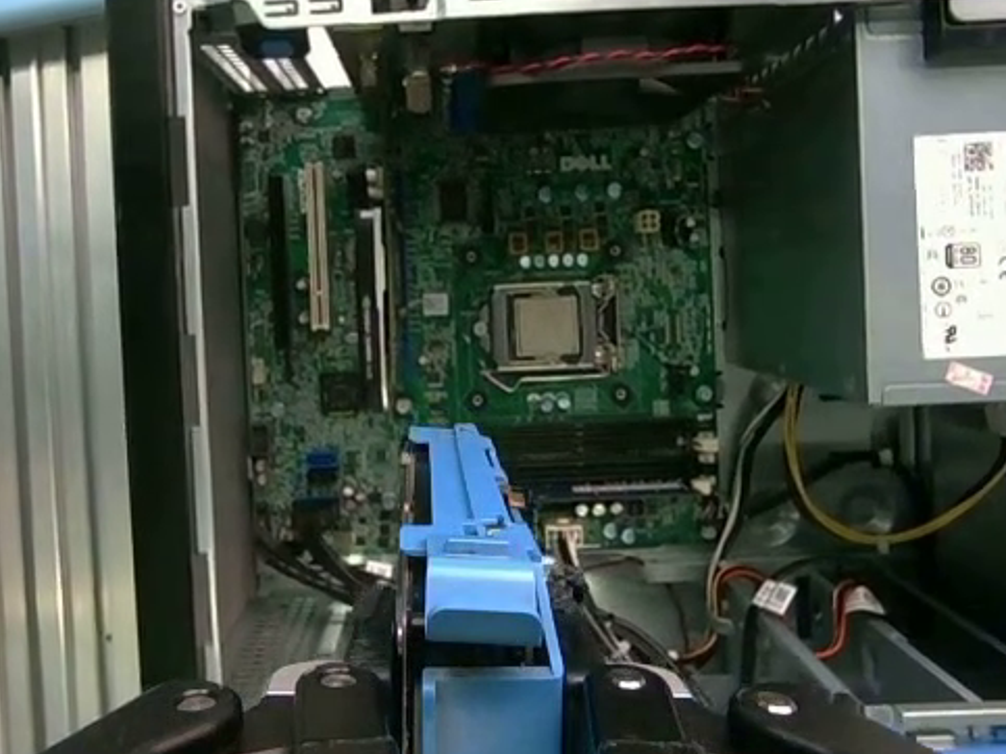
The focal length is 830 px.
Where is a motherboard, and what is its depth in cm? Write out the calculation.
Location: (511, 284)
Edges: (247, 327), (713, 316)
Apparent size = √((713 - 247)² + (327 - 316)²) = 466 px
Actual size ≈ 24.3 cm
Distance = focal length × actual size / apparent size = 830 × 24.3 / 466 = 43.3 cm
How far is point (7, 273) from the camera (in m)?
0.456
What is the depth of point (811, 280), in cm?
33.0
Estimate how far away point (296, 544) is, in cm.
42.1
